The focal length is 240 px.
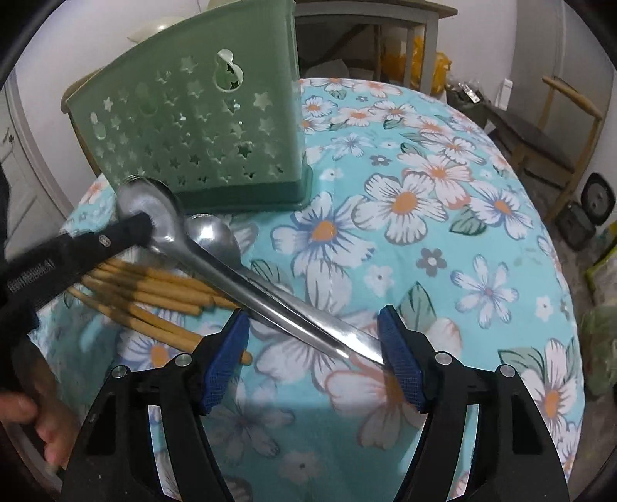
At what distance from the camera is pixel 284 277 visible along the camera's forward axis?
0.430 ft

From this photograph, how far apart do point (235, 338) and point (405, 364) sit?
2.80 inches

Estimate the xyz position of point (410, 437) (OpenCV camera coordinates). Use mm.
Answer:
(43, 84, 76)

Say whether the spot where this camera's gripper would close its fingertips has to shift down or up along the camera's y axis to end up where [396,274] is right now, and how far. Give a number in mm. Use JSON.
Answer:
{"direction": "up", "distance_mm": 24}

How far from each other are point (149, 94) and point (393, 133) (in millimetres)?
228

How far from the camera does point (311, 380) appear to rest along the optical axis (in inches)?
3.85

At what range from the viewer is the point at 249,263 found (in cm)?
13.9

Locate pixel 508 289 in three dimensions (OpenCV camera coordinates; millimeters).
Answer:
(120, 23, 109)

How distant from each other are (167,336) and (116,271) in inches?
3.32

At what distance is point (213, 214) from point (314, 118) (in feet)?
0.591

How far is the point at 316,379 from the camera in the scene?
0.098m

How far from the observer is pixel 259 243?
0.148 meters

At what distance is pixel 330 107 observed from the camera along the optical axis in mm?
274

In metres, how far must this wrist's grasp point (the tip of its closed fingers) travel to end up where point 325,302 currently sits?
0.015

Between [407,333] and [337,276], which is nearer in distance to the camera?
[407,333]

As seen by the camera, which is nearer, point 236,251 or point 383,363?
point 383,363

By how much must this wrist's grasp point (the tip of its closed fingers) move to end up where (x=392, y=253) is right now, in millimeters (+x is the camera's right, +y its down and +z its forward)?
(44, -36, 5)

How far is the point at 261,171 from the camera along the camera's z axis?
149 mm

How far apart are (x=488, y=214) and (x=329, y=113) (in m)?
0.221

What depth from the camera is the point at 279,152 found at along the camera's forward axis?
138 millimetres

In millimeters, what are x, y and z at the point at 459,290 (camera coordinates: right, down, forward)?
(82, 21, 115)

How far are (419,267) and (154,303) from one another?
0.537 feet

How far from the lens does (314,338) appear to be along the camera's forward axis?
10.8 centimetres

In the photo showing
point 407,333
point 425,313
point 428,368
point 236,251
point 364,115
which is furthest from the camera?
point 364,115

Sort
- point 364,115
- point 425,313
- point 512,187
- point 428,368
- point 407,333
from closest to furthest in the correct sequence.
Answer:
point 428,368
point 407,333
point 425,313
point 512,187
point 364,115

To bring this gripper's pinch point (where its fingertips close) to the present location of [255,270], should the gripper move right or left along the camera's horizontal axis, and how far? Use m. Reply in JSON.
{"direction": "left", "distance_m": 0.036}
